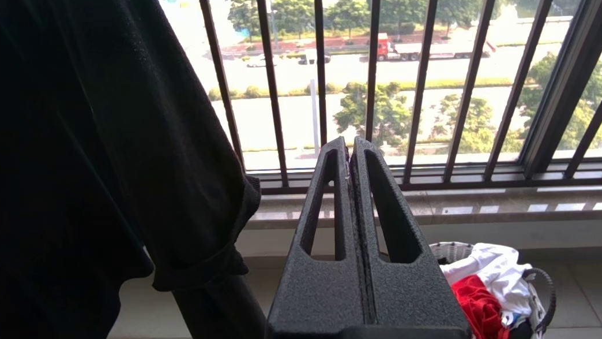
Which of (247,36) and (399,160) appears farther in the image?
(399,160)

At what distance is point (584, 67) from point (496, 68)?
21.6cm

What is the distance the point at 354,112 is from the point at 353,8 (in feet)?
0.928

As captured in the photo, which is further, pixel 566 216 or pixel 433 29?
pixel 566 216

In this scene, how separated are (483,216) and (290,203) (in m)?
0.589

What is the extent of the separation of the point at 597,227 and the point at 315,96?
3.179ft

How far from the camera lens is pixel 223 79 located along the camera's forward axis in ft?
3.108

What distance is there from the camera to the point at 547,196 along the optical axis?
3.727ft

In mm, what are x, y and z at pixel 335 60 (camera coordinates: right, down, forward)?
(83, -270, 920)

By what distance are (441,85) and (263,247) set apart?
2.446 feet

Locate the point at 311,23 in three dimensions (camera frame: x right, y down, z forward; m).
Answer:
(0.022, -0.336, 0.859)

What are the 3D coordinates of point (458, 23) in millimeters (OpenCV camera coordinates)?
(363, -338, 849)

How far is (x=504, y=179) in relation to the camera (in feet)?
3.692

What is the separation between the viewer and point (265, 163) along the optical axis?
3.871 feet

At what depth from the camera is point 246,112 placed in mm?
1041

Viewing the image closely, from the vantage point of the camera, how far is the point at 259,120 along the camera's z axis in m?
1.062

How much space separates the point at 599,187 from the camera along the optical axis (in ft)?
3.702

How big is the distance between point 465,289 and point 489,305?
0.060 meters

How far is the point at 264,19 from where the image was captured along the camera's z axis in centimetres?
84.3

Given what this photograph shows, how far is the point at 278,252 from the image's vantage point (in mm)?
1270

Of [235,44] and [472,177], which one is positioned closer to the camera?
[235,44]
